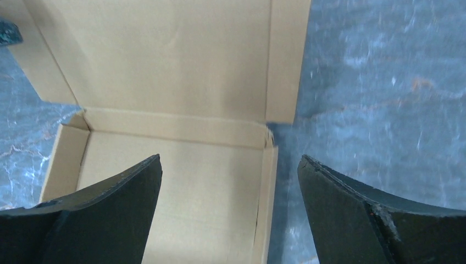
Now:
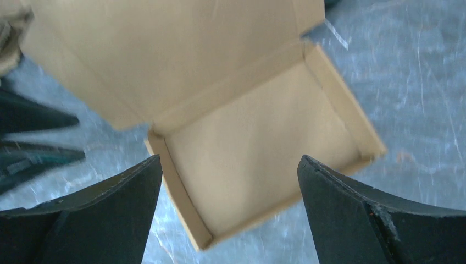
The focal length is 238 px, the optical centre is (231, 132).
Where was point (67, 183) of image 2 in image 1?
[43, 157]
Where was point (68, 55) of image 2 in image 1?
out of view
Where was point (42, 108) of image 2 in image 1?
moved
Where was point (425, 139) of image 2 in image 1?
[444, 61]
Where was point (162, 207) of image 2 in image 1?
hidden
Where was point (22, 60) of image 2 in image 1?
out of view
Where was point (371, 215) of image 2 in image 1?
on the gripper
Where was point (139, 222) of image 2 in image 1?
on the gripper
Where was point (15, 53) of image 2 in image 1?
out of view
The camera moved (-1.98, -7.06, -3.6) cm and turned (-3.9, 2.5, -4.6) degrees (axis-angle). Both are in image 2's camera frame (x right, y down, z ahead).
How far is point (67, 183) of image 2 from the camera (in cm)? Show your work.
In image 1: (43, 157)
Lens distortion: small
Without the rotation = (43, 157) rotated by (3.9, -2.5, 4.6) degrees = (25, 125)
Parallax in y = 125 - 183 = -58 px
Pixels from centre = 125 - 132 = -7 px
Depth = (focal length · move down - pixels from centre · move ahead) / parallax = (238 · (-7.06) - (-7) · (-3.6)) / (-58) = (-1680.28 - 25.2) / (-58) = -1705.48 / (-58) = 29.4 cm
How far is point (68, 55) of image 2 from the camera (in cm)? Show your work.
In image 1: out of view, so can't triangulate
Estimated depth ≈ 18.9 cm
